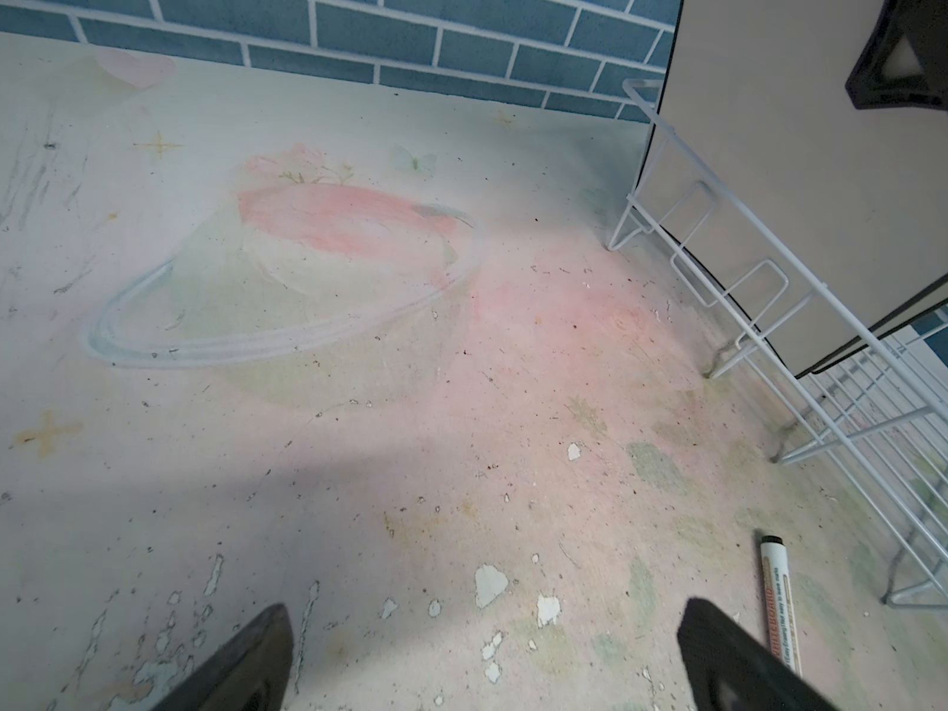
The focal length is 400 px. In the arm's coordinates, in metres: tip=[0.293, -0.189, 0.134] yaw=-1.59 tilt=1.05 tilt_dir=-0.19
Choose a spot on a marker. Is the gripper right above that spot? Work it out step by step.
Marker: at (775, 561)
Going straight down, the gripper lands at: (405, 639)
Offset right in the picture ≈ 0.238 m
Offset up in the picture ≈ 0.043 m
Picture right, in the arm's axes = (cos(yaw), sin(yaw)) = (cos(-1.59), sin(-1.59)) = (-0.019, -1.000)
Picture up, in the arm's axes = (-sin(yaw), cos(yaw)) = (1.000, -0.019)
Move = offset right · picture right + offset up · picture up = 0.238 · (-0.019, -1.000) + 0.043 · (1.000, -0.019) = (0.038, -0.239) m
Goal = tip + move = (0.293, -0.189) + (0.038, -0.239) = (0.331, -0.428) m
Length of the move = √(0.038² + (-0.239)²) = 0.242 m
Lined up (within 0.02 m)? 0.242 ≥ 0.02, so no
